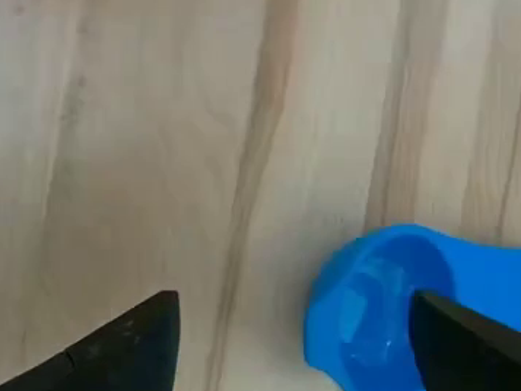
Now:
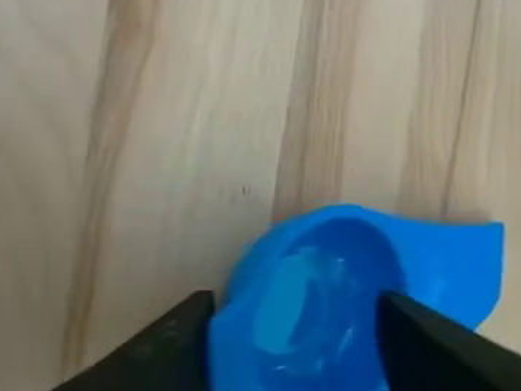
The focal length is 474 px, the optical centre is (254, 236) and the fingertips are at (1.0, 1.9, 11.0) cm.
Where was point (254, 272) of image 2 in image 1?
[338, 275]
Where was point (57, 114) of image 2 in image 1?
[217, 166]
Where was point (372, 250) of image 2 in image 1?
[430, 263]
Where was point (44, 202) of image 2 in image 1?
[206, 230]
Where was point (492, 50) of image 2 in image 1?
out of view
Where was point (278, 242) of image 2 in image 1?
[357, 253]
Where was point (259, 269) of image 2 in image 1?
[341, 273]
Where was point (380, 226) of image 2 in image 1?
[436, 243]
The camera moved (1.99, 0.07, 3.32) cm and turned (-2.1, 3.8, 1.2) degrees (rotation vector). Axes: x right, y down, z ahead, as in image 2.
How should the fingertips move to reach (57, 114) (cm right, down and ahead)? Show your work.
Same point in image 1: (217, 166)
Lens distortion: small
Without the rotation = (217, 166) rotated by (2.1, -3.8, -1.2) degrees = (183, 149)
Parallax in x = 183 - 57 = 126 px
Pixels from centre = 183 - 254 = -71 px
Depth = (focal length · move right - pixels from centre · move ahead) / parallax = (474 · 1.99 - (-71) · 3.32) / 126 = (943.26 - (-235.72)) / 126 = 1178.98 / 126 = 9.4 cm
Right of the camera = (x - centre x) · depth / focal length = (57 - 254) · 9.4 / 474 = -3.9 cm
Down from the camera = (y - centre y) · depth / focal length = (114 - 236) · 9.4 / 474 = -2.4 cm
From the fingertips = (right, down, depth) - fingertips = (-3.9, -2.4, 9.4) - (1.0, 1.9, 11.0) = (-4.9, -4.3, -1.6) cm
Between the fingers? no
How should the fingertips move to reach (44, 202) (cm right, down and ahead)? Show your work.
Same point in image 1: (206, 230)
Lens distortion: small
Without the rotation = (206, 230) rotated by (2.1, -3.8, -1.2) degrees = (174, 214)
Parallax in x = 174 - 44 = 130 px
Pixels from centre = 174 - 254 = -80 px
Depth = (focal length · move right - pixels from centre · move ahead) / parallax = (474 · 1.99 - (-80) · 3.32) / 130 = (943.26 - (-265.6)) / 130 = 1208.86 / 130 = 9.3 cm
Right of the camera = (x - centre x) · depth / focal length = (44 - 254) · 9.3 / 474 = -4.1 cm
Down from the camera = (y - centre y) · depth / focal length = (202 - 236) · 9.3 / 474 = -0.7 cm
From the fingertips = (right, down, depth) - fingertips = (-4.1, -0.7, 9.3) - (1.0, 1.9, 11.0) = (-5.1, -2.6, -1.7) cm
Between the fingers? no
